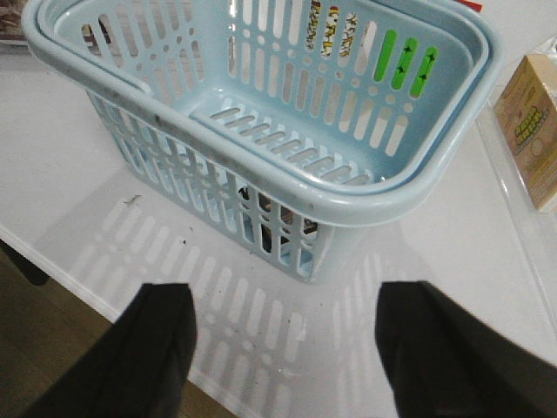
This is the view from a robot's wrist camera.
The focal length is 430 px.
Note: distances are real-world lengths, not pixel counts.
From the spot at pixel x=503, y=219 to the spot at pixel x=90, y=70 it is 16.2 in.
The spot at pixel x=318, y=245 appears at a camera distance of 12.2 in.
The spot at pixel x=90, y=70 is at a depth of 10.9 in.
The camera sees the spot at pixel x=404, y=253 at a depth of 16.6 in.
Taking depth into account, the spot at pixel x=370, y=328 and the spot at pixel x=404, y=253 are 3.4 in apart.
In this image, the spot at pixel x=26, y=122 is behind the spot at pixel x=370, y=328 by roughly 4.6 in.
